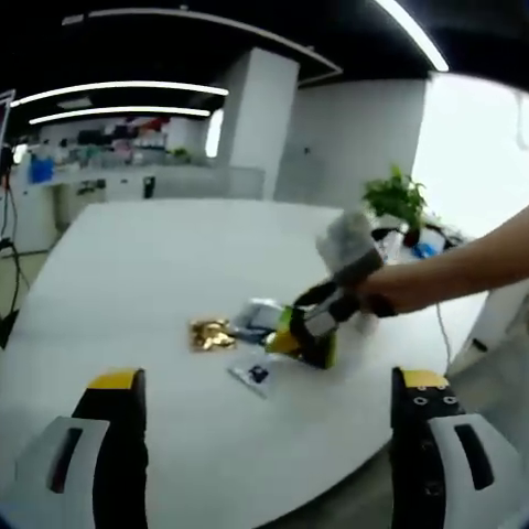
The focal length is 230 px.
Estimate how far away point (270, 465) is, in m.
0.167
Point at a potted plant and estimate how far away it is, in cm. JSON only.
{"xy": [396, 197], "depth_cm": 92.5}
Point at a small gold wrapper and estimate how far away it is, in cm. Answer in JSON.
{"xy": [209, 335], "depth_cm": 31.8}
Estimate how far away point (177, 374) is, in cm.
24.9
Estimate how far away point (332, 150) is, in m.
2.694
